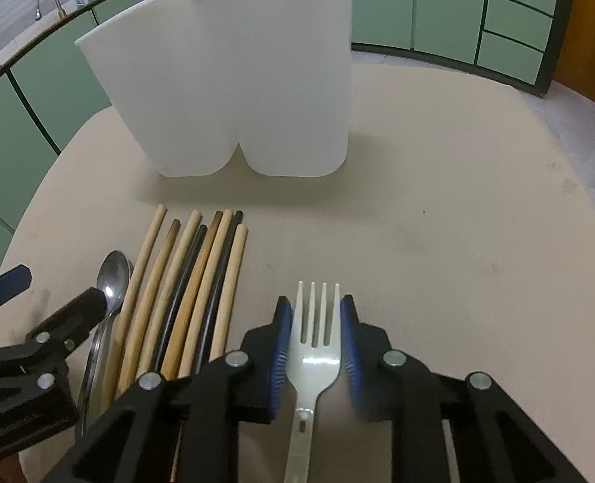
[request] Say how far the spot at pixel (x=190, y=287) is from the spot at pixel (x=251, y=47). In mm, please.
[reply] Looks like 119 millimeters.
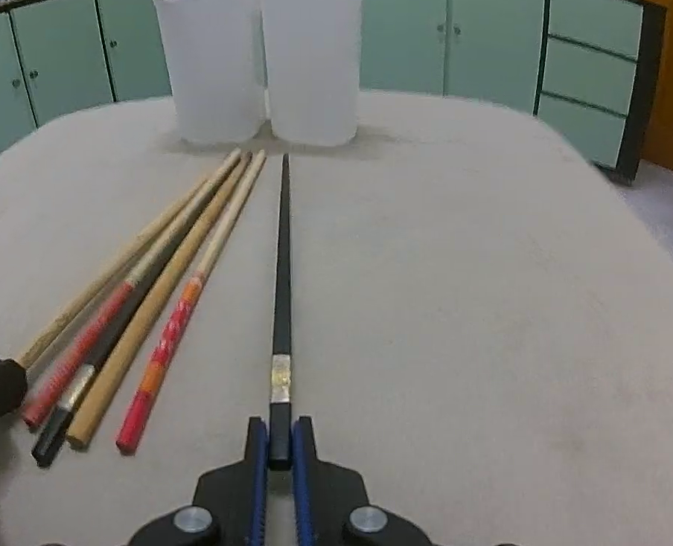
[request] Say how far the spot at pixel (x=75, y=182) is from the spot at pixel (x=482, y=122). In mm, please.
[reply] Looks like 351 millimeters.
